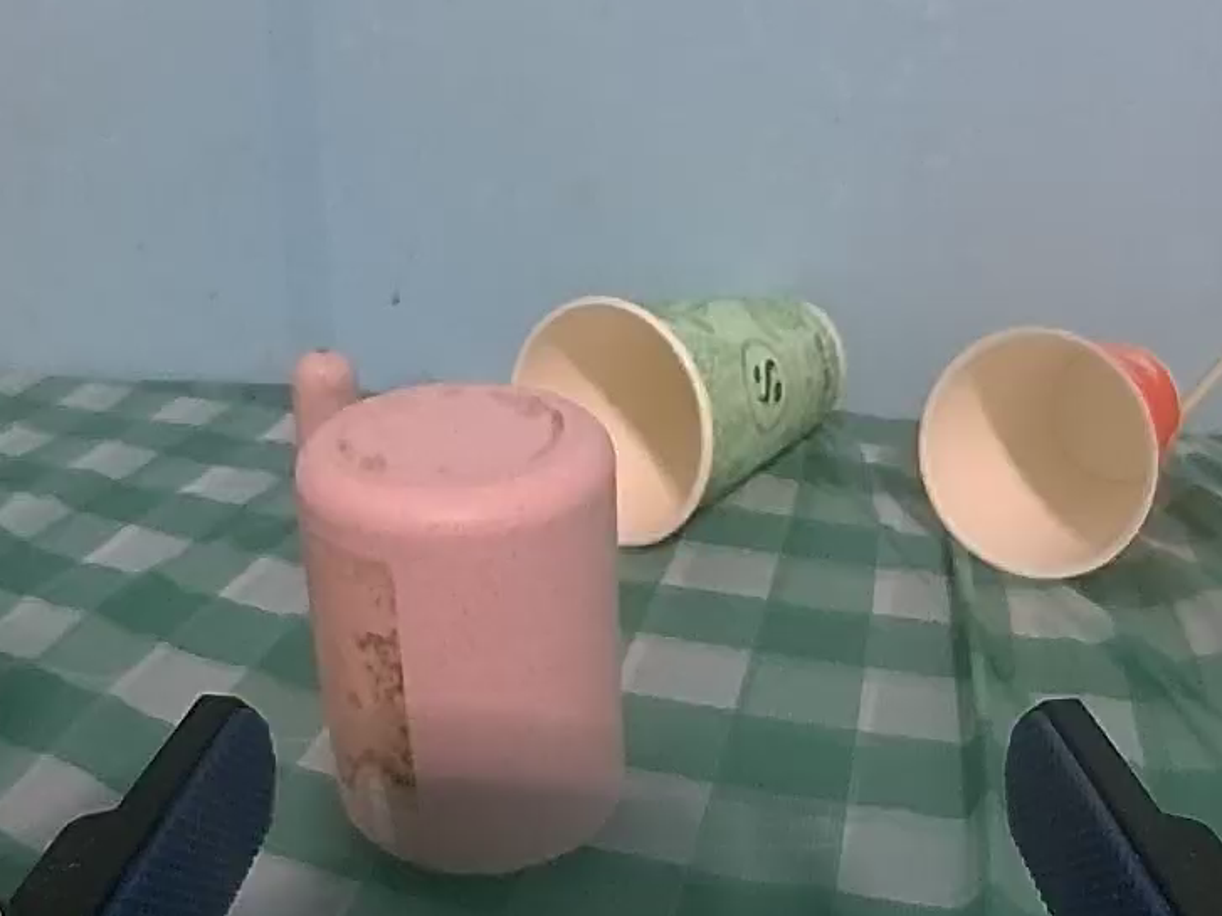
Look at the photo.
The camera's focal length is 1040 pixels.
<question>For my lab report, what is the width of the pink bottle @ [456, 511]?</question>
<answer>6.4 centimetres</answer>
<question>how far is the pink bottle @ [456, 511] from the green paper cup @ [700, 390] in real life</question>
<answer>14.8 centimetres</answer>
